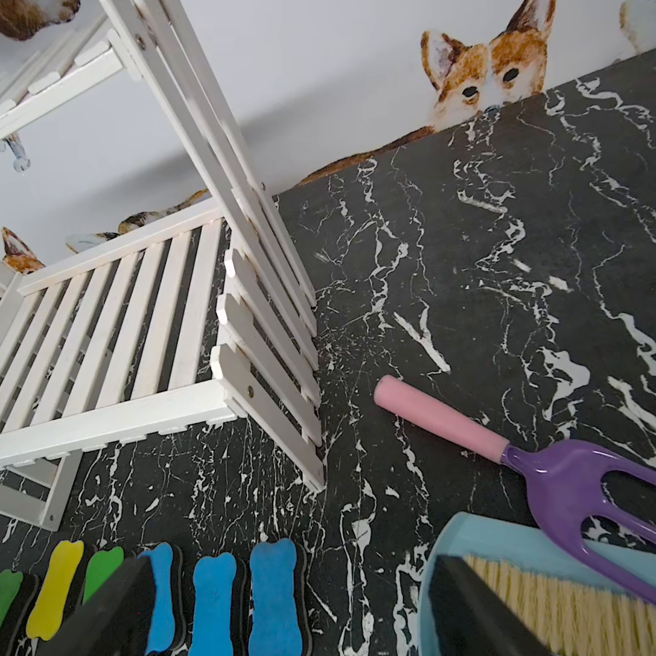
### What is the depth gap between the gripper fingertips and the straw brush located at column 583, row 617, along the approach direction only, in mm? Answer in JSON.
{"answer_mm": 77}

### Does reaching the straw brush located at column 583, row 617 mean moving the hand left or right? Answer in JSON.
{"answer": "right"}

